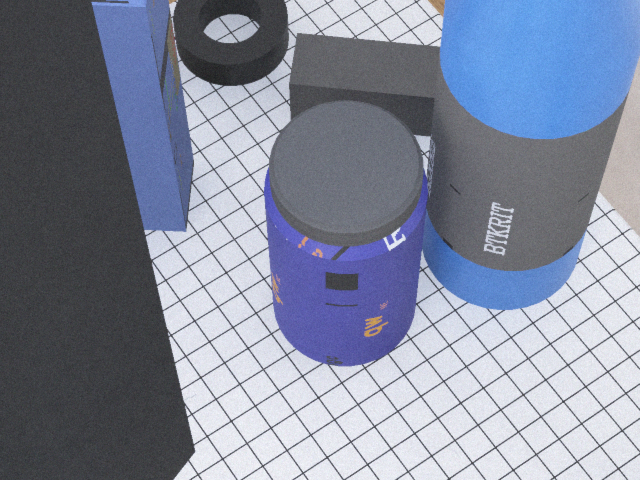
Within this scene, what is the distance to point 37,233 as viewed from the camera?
331mm

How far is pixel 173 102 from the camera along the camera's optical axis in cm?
66.0

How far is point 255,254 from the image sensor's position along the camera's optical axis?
2.367ft

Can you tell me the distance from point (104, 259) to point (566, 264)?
1.177 ft

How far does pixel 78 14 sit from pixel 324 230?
0.29m

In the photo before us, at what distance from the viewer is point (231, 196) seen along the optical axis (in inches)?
29.00

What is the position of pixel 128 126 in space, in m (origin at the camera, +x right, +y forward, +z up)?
(-0.082, 0.646, 0.048)

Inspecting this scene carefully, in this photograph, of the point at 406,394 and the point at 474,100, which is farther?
the point at 406,394

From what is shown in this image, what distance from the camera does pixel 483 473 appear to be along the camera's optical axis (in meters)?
0.67

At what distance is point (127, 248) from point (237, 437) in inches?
12.28

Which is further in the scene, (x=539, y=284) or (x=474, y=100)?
(x=539, y=284)

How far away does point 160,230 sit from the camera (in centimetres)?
72.7

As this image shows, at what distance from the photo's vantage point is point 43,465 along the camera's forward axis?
407 mm

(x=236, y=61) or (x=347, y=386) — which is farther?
(x=236, y=61)

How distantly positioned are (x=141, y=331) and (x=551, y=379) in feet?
1.04

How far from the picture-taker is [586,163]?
0.60 metres

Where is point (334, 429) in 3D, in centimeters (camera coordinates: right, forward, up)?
(0.7, 67.9, -8.5)
